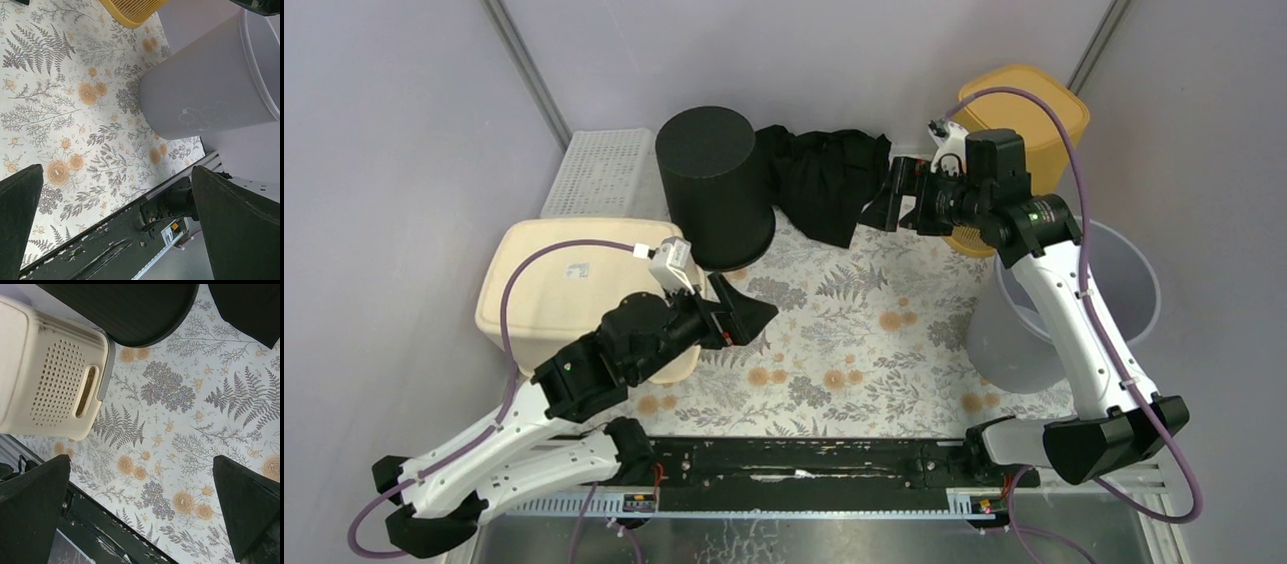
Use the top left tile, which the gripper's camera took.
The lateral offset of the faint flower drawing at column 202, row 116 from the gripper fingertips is 6.6 inches to the right.
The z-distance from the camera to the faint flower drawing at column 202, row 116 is 20.9 inches.
